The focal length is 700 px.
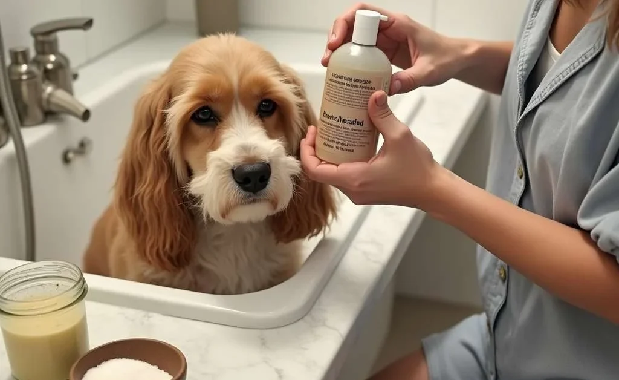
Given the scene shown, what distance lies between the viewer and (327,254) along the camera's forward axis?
1126 mm

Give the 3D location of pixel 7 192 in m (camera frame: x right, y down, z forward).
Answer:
(-0.61, 0.01, 1.42)

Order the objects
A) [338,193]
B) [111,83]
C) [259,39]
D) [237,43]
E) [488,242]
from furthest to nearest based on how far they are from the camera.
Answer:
[259,39]
[111,83]
[338,193]
[237,43]
[488,242]

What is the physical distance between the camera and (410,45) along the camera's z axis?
3.92ft

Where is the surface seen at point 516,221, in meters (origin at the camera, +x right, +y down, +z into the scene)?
(0.26, 0.04, 0.89)

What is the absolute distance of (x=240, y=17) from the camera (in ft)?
7.35

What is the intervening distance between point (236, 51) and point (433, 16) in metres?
1.03

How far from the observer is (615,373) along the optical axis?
95 cm

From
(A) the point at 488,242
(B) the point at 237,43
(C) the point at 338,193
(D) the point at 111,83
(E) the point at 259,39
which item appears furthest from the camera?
(E) the point at 259,39

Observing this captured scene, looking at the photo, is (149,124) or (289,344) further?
(149,124)

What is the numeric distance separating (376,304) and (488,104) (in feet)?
2.98

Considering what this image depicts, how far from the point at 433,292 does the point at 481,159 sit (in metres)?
0.51

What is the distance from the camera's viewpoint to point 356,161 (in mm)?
917

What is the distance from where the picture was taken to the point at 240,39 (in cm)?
116

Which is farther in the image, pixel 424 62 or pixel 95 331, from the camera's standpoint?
pixel 424 62

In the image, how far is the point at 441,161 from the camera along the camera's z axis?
1.43m

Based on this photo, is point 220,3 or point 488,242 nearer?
point 488,242

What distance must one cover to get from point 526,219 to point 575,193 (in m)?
0.08

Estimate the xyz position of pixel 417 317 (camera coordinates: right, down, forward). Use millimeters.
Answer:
(346, 408, 2260)

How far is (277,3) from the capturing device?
217 centimetres

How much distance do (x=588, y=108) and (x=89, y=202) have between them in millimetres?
1246

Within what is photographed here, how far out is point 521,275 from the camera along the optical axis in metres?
1.08

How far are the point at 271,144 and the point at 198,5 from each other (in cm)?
120
